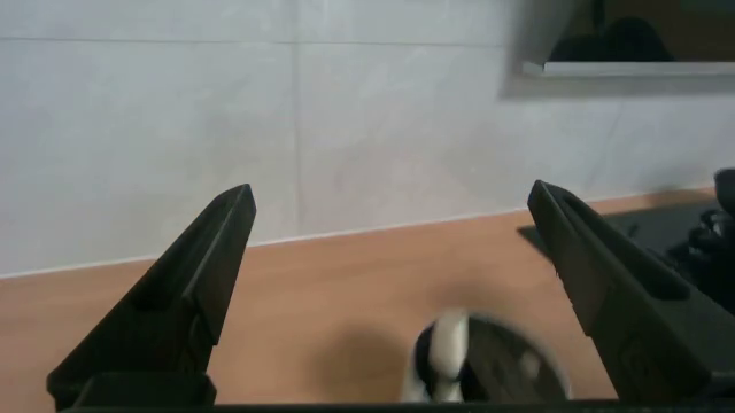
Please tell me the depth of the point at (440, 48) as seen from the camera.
about 69.3 cm
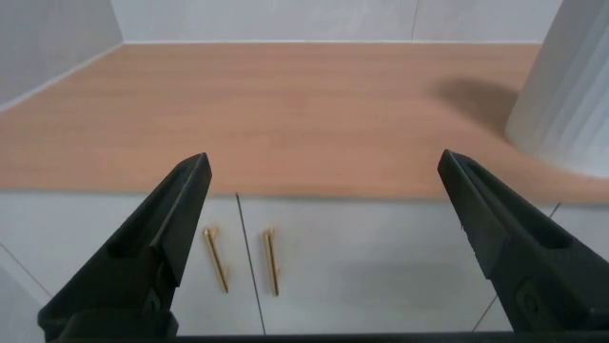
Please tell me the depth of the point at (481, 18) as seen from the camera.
about 77.2 cm
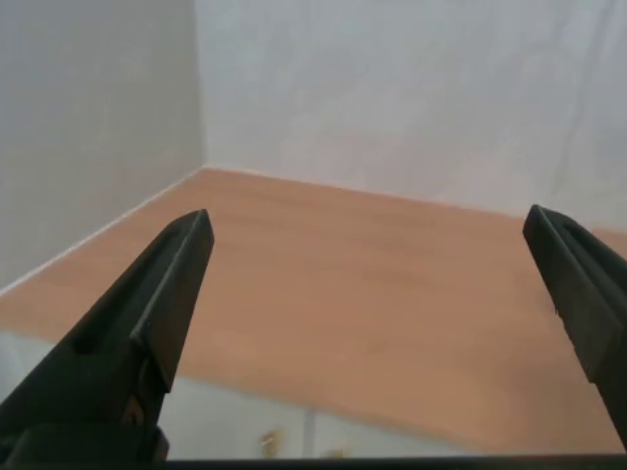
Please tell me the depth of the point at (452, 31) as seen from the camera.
about 76.0 cm
